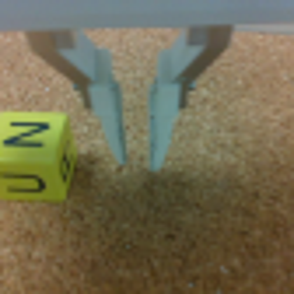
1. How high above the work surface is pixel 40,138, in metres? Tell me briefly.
Relative to the work surface, the height of pixel 40,138 is 0.034 m.
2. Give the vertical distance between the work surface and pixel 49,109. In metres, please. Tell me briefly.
Pixel 49,109 is 0.000 m above the work surface.
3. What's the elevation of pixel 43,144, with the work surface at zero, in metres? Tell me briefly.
Pixel 43,144 is 0.034 m above the work surface.
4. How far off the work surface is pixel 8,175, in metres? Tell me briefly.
Relative to the work surface, the height of pixel 8,175 is 0.024 m.
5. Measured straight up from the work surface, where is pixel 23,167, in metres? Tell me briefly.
Relative to the work surface, the height of pixel 23,167 is 0.030 m.
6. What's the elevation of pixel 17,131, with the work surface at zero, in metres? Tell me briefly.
Pixel 17,131 is 0.035 m above the work surface.
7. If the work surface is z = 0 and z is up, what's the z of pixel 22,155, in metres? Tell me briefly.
Pixel 22,155 is 0.034 m above the work surface.
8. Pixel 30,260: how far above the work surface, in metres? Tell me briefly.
Pixel 30,260 is 0.000 m above the work surface.
